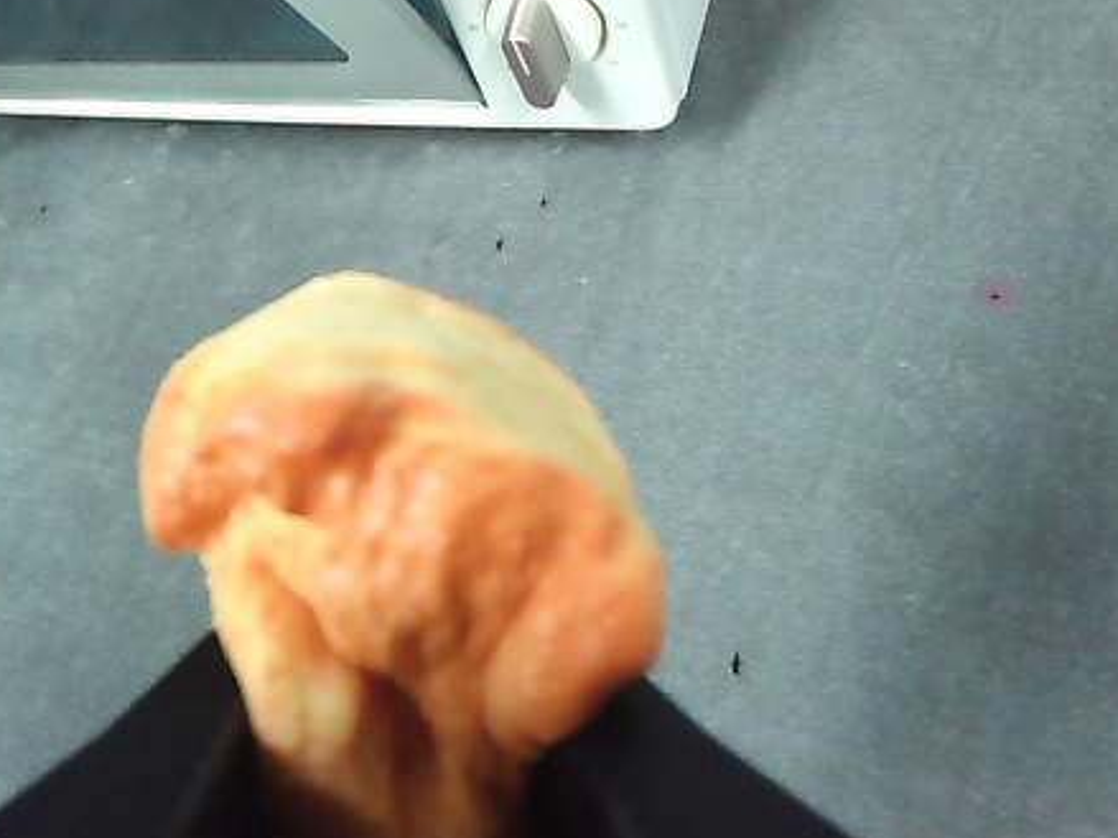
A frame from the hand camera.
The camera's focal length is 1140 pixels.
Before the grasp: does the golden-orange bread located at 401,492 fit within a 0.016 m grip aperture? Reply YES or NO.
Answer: NO
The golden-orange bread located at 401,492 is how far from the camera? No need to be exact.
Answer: About 8 cm
